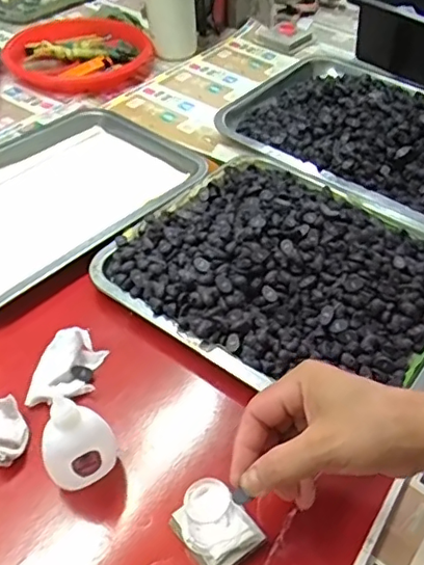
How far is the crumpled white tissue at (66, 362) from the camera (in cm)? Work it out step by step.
Endpoints: (80, 327), (47, 403)
True size ≈ 6.5 cm
Size in pixels = √((80 - 47)² + (403 - 327)²) = 83 px
Focal length ≈ 580 px
Distance = focal length × true size / size in pixels = 580 × 6.5 / 83 = 45.4 cm
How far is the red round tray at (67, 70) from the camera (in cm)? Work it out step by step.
Endpoints: (0, 56), (155, 56)
True size ≈ 22.8 cm
Size in pixels = 155 - 0 = 155 px
Distance = focal length × true size / size in pixels = 580 × 22.8 / 155 = 85.3 cm
